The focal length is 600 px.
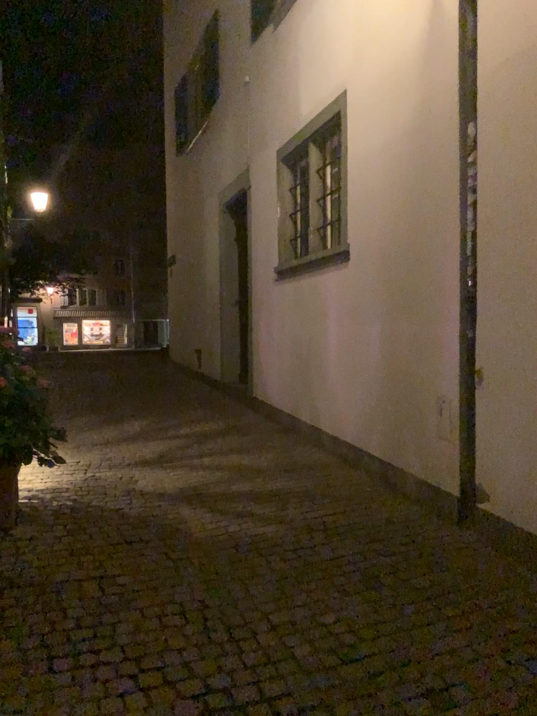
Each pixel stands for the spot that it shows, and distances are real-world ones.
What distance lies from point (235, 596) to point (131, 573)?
60cm

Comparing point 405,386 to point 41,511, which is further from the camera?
point 405,386

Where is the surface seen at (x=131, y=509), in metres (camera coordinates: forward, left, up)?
(4.11, 0.93, -1.09)

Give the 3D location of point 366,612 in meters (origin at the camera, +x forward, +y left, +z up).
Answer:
(2.76, -0.46, -1.21)

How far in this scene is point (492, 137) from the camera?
10.9 ft

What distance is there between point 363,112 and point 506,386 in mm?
2671

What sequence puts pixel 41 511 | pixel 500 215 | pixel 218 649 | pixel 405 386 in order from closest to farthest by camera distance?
1. pixel 218 649
2. pixel 500 215
3. pixel 41 511
4. pixel 405 386

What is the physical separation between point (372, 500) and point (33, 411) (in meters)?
2.38

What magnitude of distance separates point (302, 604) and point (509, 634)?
3.01 feet

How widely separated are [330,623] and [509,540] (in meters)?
1.23

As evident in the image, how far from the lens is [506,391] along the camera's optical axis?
3.33 metres

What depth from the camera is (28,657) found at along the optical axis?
94.4 inches

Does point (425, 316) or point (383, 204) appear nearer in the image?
point (425, 316)

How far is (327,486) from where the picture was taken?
179 inches

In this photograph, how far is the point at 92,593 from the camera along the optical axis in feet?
9.63

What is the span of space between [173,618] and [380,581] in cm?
105

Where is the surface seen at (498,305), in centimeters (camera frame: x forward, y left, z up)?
(340, -131, 26)

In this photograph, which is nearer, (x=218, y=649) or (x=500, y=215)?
(x=218, y=649)

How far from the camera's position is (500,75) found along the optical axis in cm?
324

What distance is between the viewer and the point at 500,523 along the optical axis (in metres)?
3.38

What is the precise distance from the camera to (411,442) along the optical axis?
428 cm

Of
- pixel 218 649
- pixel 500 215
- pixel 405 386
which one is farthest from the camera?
pixel 405 386

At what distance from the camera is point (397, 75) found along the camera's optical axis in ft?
14.2
